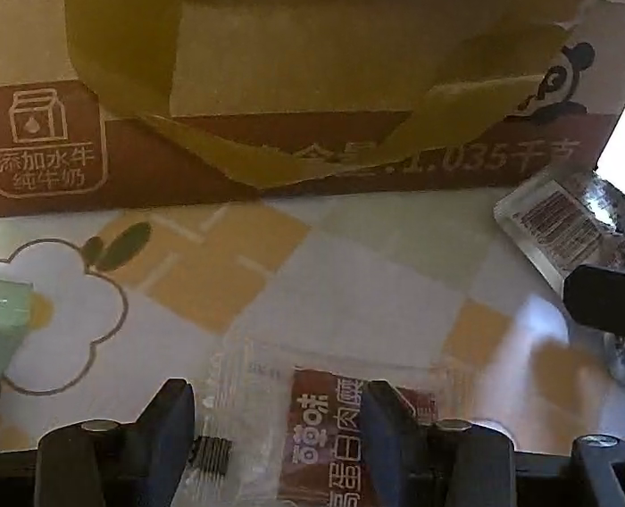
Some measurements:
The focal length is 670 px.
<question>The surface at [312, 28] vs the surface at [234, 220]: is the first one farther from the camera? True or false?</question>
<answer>false</answer>
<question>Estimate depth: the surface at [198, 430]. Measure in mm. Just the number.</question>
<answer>165</answer>
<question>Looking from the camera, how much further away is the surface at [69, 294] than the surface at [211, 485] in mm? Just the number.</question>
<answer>30</answer>
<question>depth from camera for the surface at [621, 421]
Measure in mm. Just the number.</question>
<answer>182</answer>
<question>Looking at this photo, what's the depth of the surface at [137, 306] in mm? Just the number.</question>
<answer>186</answer>
